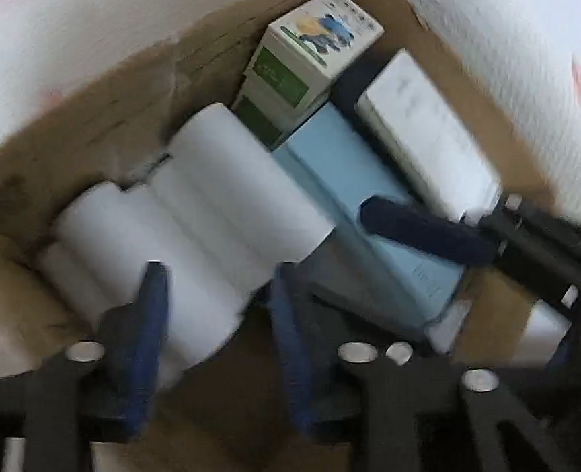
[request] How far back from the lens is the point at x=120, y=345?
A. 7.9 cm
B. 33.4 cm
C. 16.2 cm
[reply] A. 7.9 cm
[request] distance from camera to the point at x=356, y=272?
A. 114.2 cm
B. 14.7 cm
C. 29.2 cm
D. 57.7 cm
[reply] C. 29.2 cm
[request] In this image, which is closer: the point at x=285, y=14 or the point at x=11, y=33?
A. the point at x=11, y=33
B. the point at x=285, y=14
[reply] B. the point at x=285, y=14
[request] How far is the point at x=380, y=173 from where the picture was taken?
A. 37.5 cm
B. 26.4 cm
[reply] B. 26.4 cm
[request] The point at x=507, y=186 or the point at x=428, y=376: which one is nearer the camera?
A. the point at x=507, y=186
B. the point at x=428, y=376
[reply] B. the point at x=428, y=376
